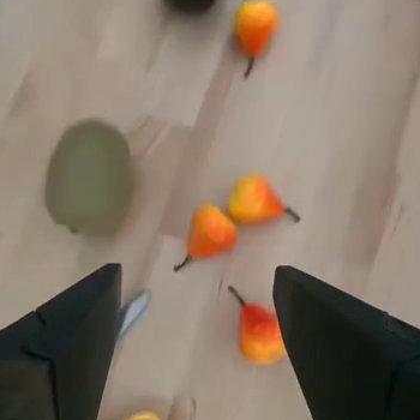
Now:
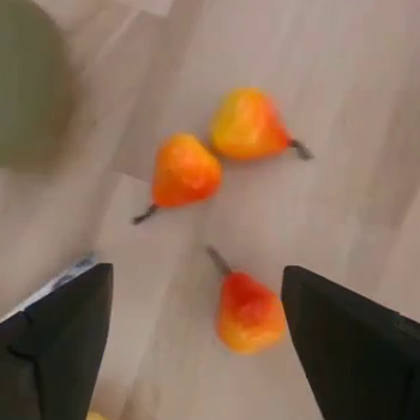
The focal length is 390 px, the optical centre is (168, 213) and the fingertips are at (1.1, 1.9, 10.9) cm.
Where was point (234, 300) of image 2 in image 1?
[249, 324]
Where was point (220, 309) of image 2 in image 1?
[240, 331]
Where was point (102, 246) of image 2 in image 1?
[151, 287]
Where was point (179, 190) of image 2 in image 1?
[207, 244]
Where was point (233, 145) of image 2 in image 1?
[243, 213]
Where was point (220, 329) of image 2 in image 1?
[241, 346]
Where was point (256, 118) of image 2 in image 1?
[259, 193]
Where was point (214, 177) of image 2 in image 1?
[231, 235]
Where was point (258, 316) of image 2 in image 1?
[268, 334]
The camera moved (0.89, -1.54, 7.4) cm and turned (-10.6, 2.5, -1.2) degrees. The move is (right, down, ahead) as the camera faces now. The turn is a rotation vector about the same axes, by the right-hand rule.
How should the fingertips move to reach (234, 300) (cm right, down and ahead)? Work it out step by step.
Same point in image 1: (249, 324)
Lens distortion: small
With the camera's turn undone = (249, 324) rotated by (10.6, -2.5, 1.2) degrees = (227, 250)
Shift in y = 250 − 300 = -50 px
Pixels from centre = 250 − 213 = 37 px
Depth = (focal length × move down − pixels from centre × move ahead) ÷ shift = (390 × (-1.54) − 37 × 7.4) ÷ (-50) = (-600.6 − 273.8) ÷ (-50) = -874.4 ÷ (-50) = 17.5 cm
Right of the camera = (x − centre x) × depth ÷ focal length = (234 − 168) × 17.5 ÷ 390 = 3.0 cm
Down from the camera = (y − centre y) × depth ÷ focal length = (300 − 213) × 17.5 ÷ 390 = 3.9 cm
From the fingertips = (right, down, depth) − fingertips = (3.0, 3.9, 17.5) − (1.1, 1.9, 10.9) = (1.9, 2.0, 6.6) cm
Between the fingers? no
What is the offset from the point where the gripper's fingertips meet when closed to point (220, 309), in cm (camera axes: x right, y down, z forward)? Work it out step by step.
Same point in image 1: (240, 331)
Lens distortion: small
With the camera's turn undone = (240, 331) rotated by (10.6, -2.5, 1.2) degrees = (219, 256)
Shift in y = 256 − 309 = -53 px
Pixels from centre = 256 − 213 = 43 px
Depth = (focal length × move down − pixels from centre × move ahead) ÷ shift = (390 × (-1.54) − 43 × 7.4) ÷ (-53) = (-600.6 − 318.2) ÷ (-53) = -918.8 ÷ (-53) = 17.3 cm
Right of the camera = (x − centre x) × depth ÷ focal length = (220 − 168) × 17.3 ÷ 390 = 2.3 cm
Down from the camera = (y − centre y) × depth ÷ focal length = (309 − 213) × 17.3 ÷ 390 = 4.3 cm
From the fingertips = (right, down, depth) − fingertips = (2.3, 4.3, 17.3) − (1.1, 1.9, 10.9) = (1.2, 2.4, 6.4) cm
Between the fingers? no
